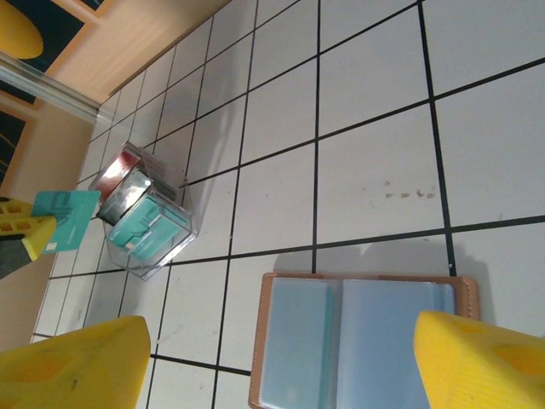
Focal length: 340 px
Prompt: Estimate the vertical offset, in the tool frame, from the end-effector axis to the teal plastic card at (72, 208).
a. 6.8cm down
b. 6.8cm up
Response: a

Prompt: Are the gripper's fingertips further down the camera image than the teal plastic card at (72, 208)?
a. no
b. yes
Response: b

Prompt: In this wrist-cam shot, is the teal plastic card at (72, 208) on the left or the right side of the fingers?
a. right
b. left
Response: b

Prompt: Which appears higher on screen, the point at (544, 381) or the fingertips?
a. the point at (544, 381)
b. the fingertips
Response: b

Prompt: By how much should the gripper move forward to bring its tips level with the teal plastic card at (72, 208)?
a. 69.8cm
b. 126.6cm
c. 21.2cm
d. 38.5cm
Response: c

